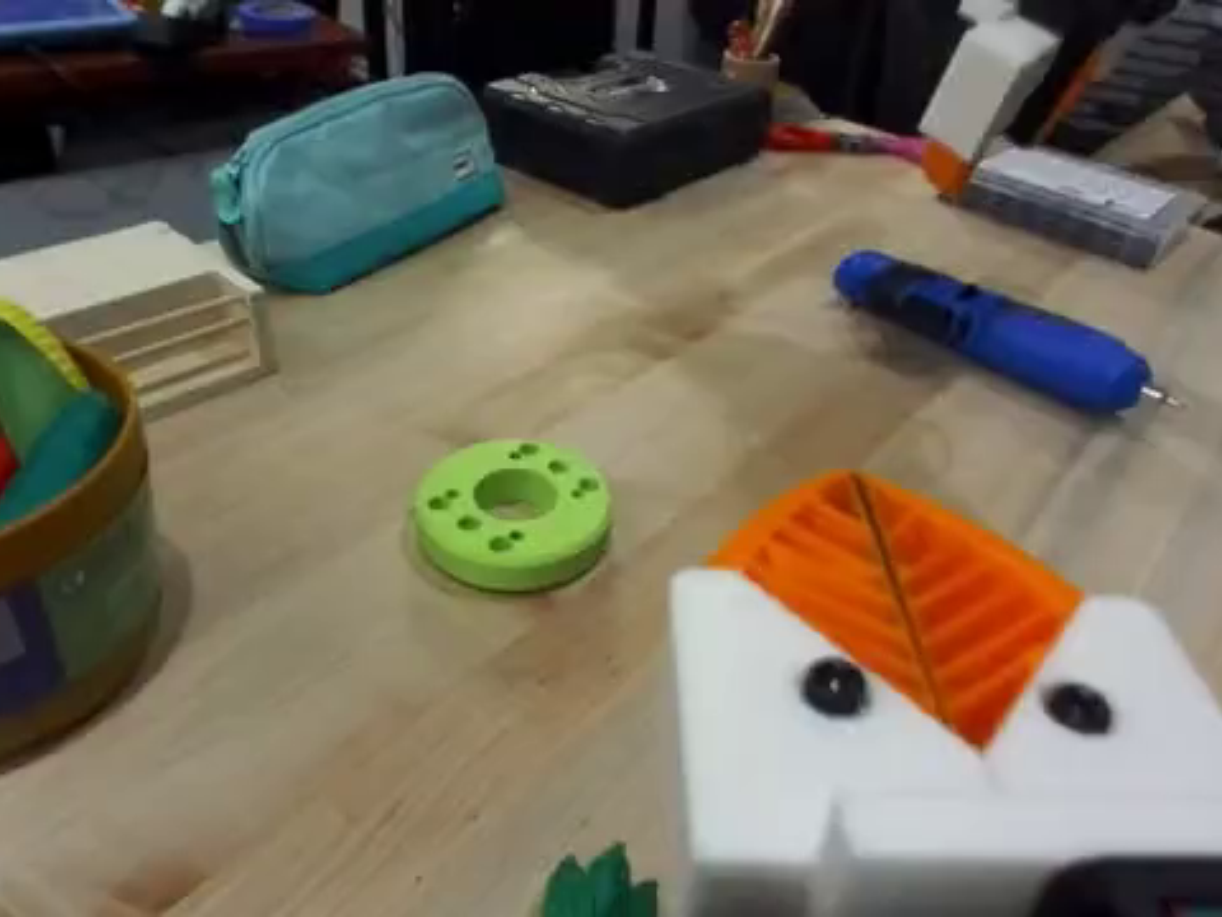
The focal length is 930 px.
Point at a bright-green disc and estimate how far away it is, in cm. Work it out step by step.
Pixel: (515, 505)
Opposite edges: (413, 515), (609, 515)
Apparent size = 609 - 413 = 196 px
Actual size: about 8.5 cm
Distance from the camera = focal length * actual size / apparent size = 930 * 8.5 / 196 = 40.3 cm
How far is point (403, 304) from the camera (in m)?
0.589
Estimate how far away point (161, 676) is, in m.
0.347
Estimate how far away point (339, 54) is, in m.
1.474
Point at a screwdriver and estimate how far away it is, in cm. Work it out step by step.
Pixel: (1057, 355)
Opposite edges: (844, 262), (1173, 406)
Apparent size = sqrt((1173 - 844)^2 + (406 - 262)^2) = 359 px
Actual size: about 22.3 cm
Distance from the camera = focal length * actual size / apparent size = 930 * 22.3 / 359 = 57.8 cm
